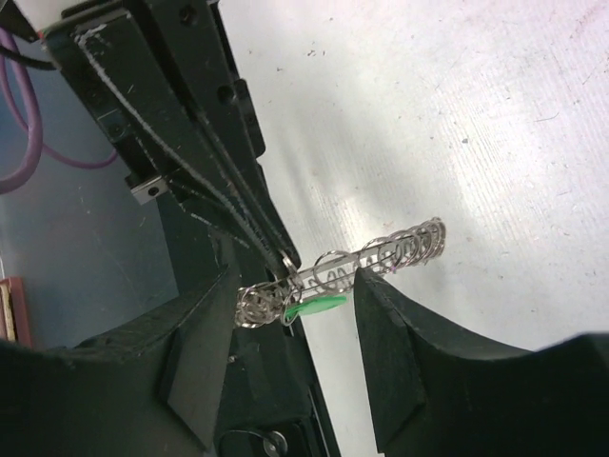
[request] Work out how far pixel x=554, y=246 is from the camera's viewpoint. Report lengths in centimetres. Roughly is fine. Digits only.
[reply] 32
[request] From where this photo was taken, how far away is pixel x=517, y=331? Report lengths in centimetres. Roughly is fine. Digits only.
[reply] 33
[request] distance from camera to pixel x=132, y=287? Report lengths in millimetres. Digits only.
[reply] 523
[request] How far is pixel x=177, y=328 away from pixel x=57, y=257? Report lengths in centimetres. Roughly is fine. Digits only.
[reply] 63
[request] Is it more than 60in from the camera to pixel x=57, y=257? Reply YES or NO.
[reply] NO
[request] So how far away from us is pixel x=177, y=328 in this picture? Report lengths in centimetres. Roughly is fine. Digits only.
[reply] 8
